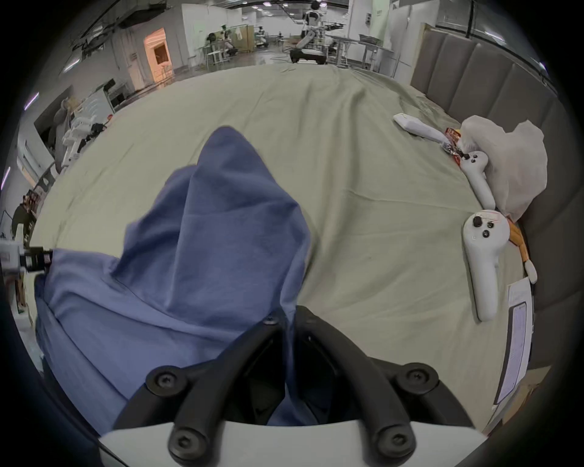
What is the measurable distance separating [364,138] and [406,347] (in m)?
0.257

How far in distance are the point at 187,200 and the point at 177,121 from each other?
262 millimetres

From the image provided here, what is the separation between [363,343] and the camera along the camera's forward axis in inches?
4.17

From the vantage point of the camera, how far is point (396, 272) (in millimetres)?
130

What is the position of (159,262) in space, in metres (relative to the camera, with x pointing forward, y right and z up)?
(0.129, -0.123, -0.027)

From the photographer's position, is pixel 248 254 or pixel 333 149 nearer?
pixel 248 254

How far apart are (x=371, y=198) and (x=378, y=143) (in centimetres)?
11.3

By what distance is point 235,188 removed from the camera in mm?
148

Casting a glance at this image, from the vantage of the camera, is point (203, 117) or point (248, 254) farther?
point (203, 117)

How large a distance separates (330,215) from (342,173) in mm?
59

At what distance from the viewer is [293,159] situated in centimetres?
18.5

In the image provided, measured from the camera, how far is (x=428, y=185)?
0.179m

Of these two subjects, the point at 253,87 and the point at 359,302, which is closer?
the point at 359,302

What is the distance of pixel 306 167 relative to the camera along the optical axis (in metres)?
0.179

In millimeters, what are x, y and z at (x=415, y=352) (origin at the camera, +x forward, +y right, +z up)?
(98, 104, -100)

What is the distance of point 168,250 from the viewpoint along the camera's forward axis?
0.441ft

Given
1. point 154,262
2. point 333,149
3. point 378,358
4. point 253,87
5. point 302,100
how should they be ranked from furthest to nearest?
point 253,87 > point 302,100 > point 333,149 > point 154,262 > point 378,358

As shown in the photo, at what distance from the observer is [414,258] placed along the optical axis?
13.6 cm

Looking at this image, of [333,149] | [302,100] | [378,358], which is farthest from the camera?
[302,100]

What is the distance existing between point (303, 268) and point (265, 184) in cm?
8.0

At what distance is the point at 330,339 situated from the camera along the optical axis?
0.066 m

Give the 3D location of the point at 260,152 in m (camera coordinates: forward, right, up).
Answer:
(0.190, -0.038, 0.098)

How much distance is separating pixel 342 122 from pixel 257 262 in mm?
246
